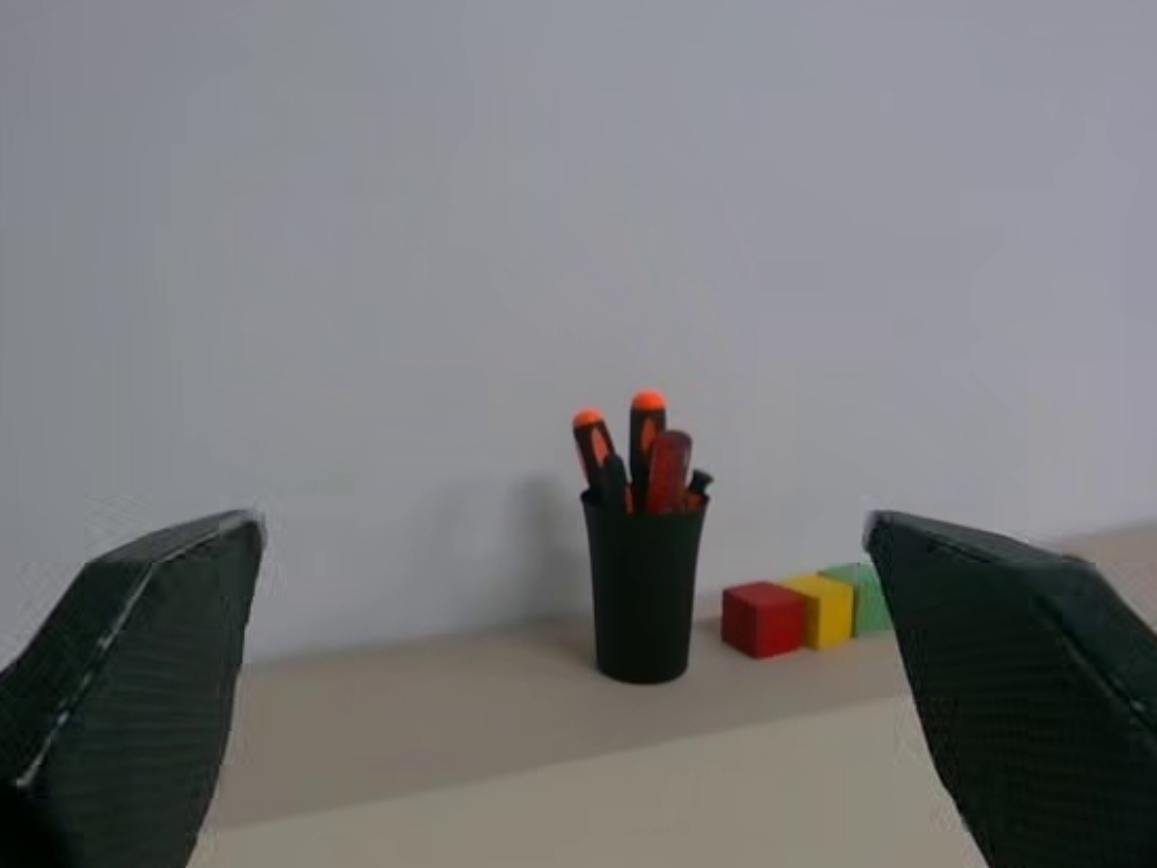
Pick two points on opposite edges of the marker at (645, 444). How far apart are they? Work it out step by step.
Actual size ≈ 7.6 cm
Endpoints: (642, 508), (649, 391)
Size in the image = √((649 - 642)² + (508 - 391)²) = 117 px
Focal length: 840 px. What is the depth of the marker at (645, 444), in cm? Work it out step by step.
Depth = focal length × actual size / size in the image = 840 × 7.6 / 117 = 54.6 cm
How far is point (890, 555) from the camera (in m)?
0.097
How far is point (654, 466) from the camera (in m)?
0.505
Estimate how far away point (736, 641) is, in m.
0.579
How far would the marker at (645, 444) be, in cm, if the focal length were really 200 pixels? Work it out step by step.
Depth = focal length × actual size / size in the image = 200 × 7.6 / 117 = 13.0 cm
